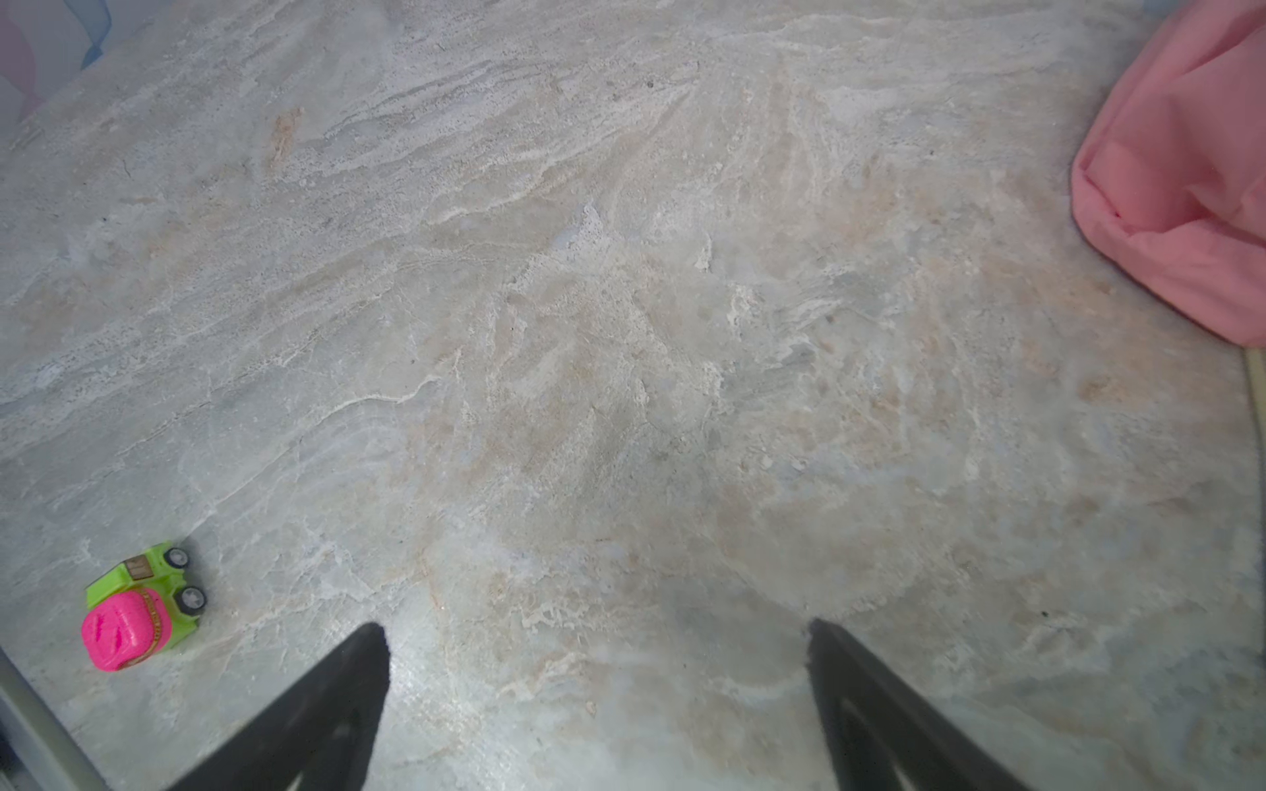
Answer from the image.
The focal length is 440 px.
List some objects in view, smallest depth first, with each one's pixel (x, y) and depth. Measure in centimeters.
pink fabric: [129, 627]; 19.6 cm
green pink toy truck: [144, 606]; 20.2 cm

